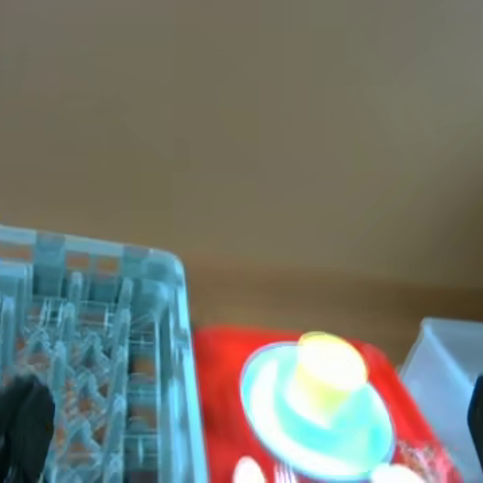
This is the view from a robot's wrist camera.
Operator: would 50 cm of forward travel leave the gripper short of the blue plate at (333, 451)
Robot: No.
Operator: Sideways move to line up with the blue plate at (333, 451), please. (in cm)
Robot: Right: 7.7 cm.
